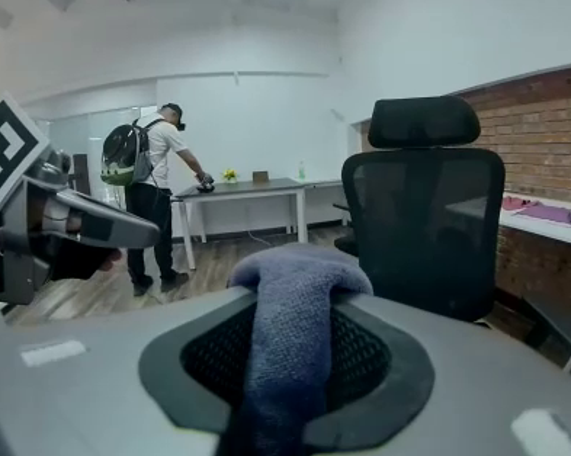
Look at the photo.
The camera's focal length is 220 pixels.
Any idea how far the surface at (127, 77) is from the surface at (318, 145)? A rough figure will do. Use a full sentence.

distance from the surface at (127, 77) to the surface at (318, 145) is roughly 2.6 m

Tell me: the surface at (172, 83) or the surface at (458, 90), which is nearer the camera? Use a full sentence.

Measured from the camera, the closer of the surface at (172, 83) and the surface at (458, 90) is the surface at (458, 90).

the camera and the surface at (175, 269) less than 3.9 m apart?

Yes

